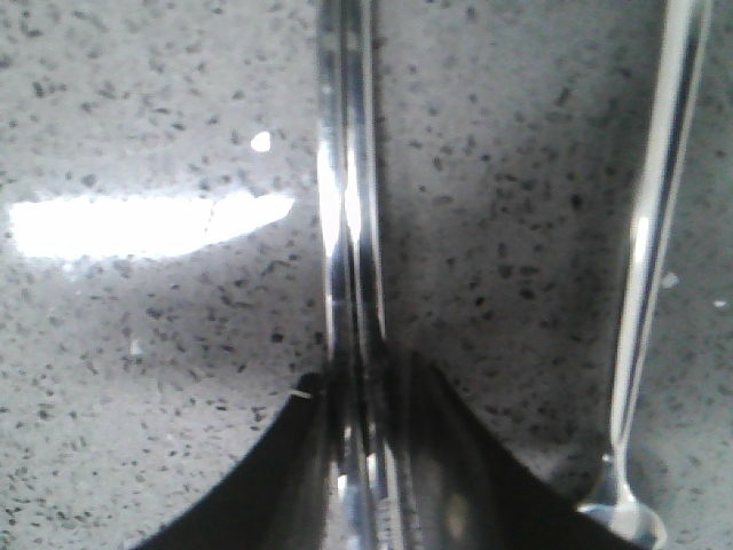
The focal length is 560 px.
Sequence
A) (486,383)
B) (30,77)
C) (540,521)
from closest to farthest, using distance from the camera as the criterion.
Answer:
(540,521) → (30,77) → (486,383)

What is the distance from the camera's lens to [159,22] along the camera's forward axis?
10.0 centimetres

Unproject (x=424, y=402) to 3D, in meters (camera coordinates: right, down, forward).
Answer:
(0.012, 0.029, 0.114)

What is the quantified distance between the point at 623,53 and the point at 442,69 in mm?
33

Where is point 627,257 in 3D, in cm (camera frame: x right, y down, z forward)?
(5.3, -0.1, 11.4)

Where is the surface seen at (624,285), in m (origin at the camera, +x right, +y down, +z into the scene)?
(0.054, 0.005, 0.116)

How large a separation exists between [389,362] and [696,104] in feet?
0.25

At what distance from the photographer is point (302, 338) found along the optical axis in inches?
4.71

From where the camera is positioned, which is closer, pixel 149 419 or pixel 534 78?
pixel 534 78

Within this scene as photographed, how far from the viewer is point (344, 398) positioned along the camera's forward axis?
4.82 inches

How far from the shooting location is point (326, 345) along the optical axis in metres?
0.12

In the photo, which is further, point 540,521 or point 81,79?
point 81,79

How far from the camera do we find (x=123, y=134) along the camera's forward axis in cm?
10.6

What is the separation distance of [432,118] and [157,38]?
0.05 meters

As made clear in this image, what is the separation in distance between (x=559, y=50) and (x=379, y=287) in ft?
0.18

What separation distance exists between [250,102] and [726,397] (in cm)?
11.9

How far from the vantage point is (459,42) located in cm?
10.2

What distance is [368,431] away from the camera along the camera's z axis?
125 millimetres

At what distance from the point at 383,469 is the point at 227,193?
70mm

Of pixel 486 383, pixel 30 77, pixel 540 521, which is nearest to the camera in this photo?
pixel 540 521

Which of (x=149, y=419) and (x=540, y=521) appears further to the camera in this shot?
(x=149, y=419)

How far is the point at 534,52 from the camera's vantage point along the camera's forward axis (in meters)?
0.10

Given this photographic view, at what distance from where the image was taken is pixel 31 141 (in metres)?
0.11
